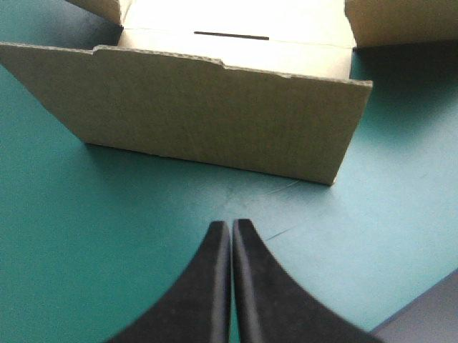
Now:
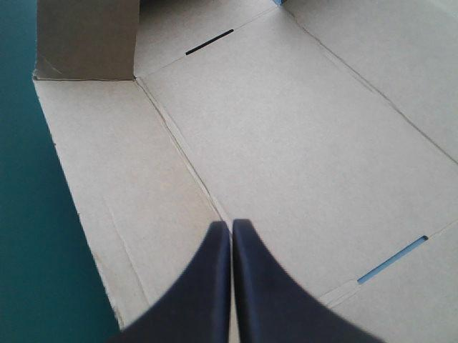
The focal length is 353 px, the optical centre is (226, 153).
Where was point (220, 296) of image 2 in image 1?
on the gripper
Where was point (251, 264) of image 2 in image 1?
on the gripper
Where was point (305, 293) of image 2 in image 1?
on the gripper
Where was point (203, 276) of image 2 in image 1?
on the gripper
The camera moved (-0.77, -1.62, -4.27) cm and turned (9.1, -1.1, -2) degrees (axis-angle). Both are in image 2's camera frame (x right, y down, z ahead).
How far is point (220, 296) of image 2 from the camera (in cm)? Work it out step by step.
In image 1: it moves with the camera, so can't triangulate
Estimated depth ≈ 7.4 cm
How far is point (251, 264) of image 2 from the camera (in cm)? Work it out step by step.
In image 1: it moves with the camera, so can't triangulate
Estimated depth ≈ 8.7 cm
